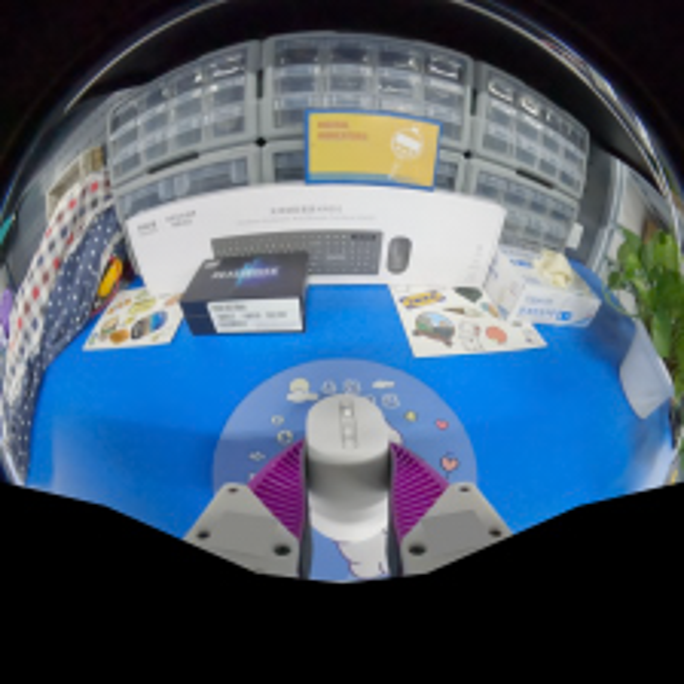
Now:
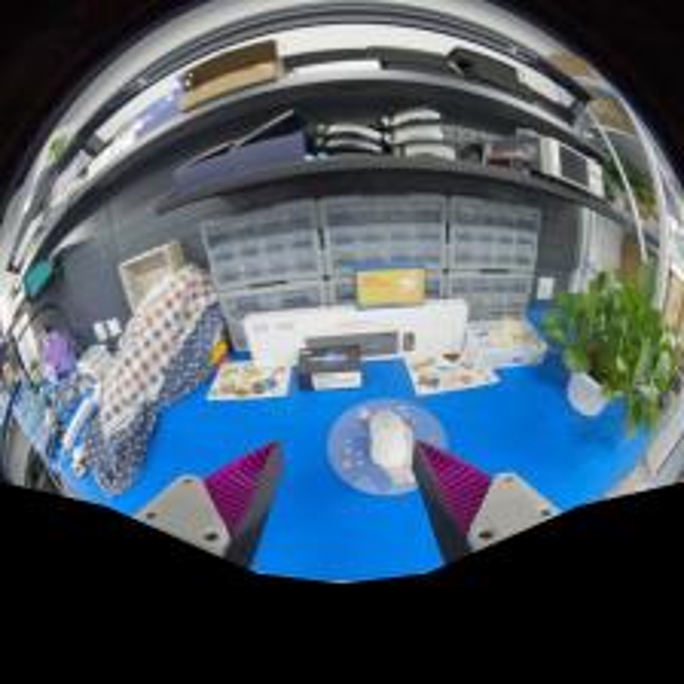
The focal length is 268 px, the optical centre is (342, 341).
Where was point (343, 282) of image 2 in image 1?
[289, 147]
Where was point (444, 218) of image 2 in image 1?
[469, 80]
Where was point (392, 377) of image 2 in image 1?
[366, 317]
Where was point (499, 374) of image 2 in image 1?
[543, 333]
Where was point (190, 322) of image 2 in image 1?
[78, 237]
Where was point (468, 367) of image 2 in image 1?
[498, 316]
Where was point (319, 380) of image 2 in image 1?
[220, 313]
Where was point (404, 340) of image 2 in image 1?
[391, 251]
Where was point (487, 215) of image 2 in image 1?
[528, 102]
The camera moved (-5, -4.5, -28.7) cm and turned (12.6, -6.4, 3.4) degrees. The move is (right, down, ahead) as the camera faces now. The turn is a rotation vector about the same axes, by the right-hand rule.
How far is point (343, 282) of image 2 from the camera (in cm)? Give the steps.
Match in image 1: (289, 147)
Lens distortion: too large to triangulate
Estimated depth ≈ 61.2 cm
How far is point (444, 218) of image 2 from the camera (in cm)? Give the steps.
Match in image 1: (469, 80)
Lens distortion: too large to triangulate
Estimated depth ≈ 52.2 cm
